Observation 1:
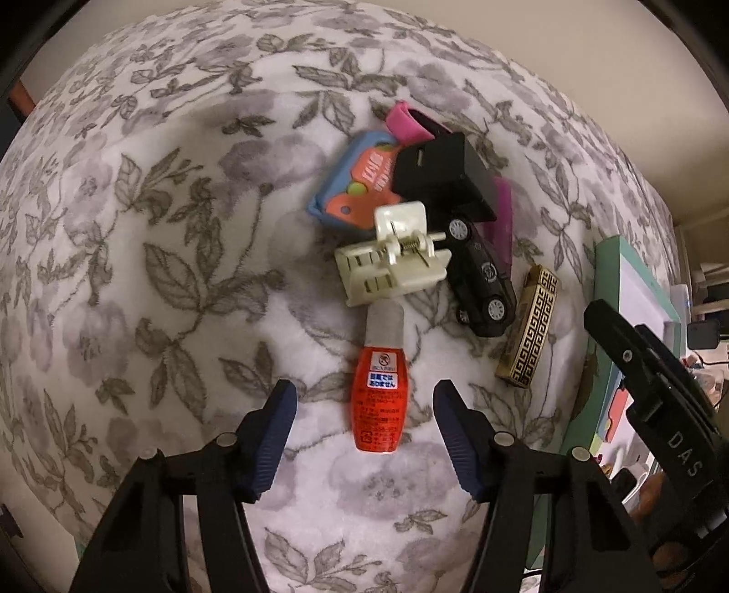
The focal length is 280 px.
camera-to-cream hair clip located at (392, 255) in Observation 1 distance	10.9 centimetres.
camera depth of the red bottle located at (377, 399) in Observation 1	12.6 centimetres.
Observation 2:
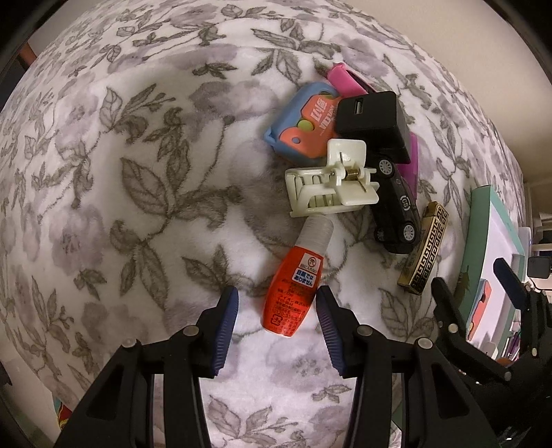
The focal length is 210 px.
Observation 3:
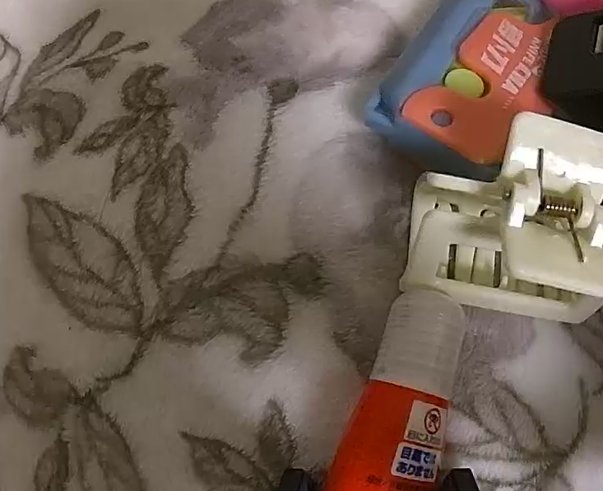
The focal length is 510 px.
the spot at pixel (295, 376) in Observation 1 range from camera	13.8 centimetres.
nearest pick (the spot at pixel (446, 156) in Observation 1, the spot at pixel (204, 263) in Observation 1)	The spot at pixel (446, 156) in Observation 1.
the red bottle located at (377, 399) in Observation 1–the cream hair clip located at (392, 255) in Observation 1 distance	6.5 centimetres.
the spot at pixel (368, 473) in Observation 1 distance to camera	13.8 centimetres.
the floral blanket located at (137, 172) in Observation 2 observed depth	12.0 centimetres.
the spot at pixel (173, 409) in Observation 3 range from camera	12.2 centimetres.
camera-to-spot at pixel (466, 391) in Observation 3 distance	11.9 centimetres.
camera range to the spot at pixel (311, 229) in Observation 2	12.3 centimetres.
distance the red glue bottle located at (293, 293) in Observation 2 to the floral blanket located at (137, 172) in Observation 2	13.0 centimetres.
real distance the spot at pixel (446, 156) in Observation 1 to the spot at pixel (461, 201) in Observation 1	2.4 centimetres.
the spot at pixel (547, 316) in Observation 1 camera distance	15.2 centimetres.
